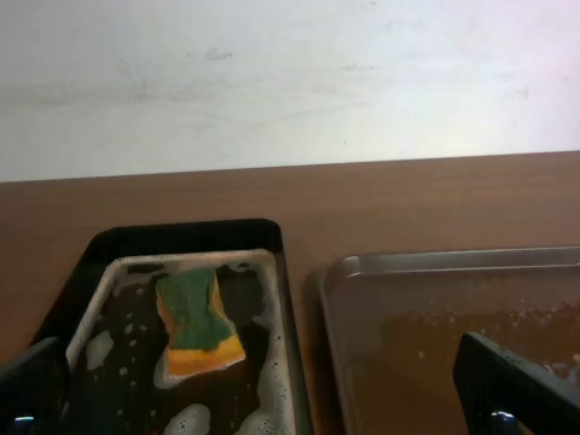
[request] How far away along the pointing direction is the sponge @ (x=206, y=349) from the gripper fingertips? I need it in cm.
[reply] 15.4 cm
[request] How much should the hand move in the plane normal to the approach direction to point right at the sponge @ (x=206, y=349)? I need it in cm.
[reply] 4.5 cm to the left, then 15.0 cm down
